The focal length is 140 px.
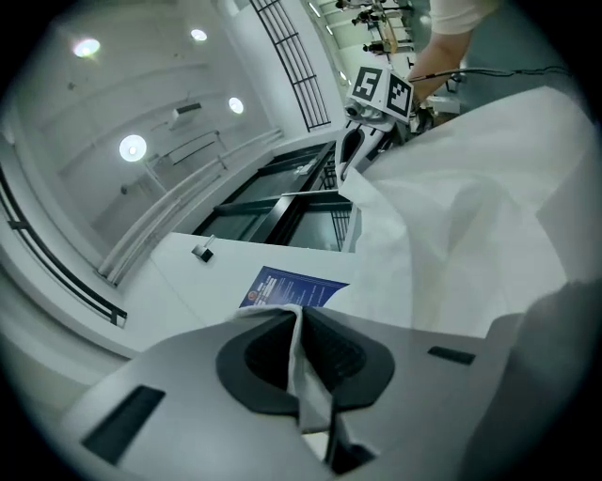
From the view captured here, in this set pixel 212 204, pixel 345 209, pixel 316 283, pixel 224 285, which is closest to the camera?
pixel 316 283

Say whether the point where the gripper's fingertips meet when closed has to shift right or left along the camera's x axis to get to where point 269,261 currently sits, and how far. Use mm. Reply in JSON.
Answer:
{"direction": "left", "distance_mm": 157}

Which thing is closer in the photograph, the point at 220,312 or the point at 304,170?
the point at 220,312

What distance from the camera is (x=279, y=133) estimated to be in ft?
15.117

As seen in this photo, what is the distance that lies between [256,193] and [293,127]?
3.438 metres

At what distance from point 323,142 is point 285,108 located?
2259mm

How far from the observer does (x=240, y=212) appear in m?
2.285

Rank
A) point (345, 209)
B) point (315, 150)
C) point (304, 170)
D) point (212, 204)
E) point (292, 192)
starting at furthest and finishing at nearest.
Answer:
point (315, 150) > point (212, 204) > point (304, 170) > point (292, 192) > point (345, 209)

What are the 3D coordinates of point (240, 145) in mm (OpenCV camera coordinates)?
(-1599, -2485, 3256)

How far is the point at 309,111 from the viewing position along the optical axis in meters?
3.690

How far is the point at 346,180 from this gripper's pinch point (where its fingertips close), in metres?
0.203

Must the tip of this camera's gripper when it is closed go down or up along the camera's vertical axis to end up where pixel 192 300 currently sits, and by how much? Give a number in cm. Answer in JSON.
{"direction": "down", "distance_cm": 31.0}

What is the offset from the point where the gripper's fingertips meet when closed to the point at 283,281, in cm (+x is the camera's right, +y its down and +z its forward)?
(-7.6, 12.8, 46.0)

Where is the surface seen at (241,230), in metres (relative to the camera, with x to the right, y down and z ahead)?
(-0.820, -0.098, 1.899)

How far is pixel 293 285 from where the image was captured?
0.541m

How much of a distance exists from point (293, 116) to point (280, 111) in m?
0.529

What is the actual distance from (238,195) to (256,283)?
2922mm

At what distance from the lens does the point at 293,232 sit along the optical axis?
1457 mm

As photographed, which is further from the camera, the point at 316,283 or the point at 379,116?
the point at 316,283

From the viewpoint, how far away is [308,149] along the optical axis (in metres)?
3.506

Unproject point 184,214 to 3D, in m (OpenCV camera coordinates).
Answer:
(-2.088, -0.418, 2.153)

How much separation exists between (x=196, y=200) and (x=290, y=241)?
2.307 meters

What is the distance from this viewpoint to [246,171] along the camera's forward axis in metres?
3.252

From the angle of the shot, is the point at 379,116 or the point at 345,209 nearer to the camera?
the point at 379,116

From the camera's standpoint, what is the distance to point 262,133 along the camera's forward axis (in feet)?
13.781

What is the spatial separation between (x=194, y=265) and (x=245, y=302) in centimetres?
65.9

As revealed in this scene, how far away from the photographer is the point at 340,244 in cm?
113.7
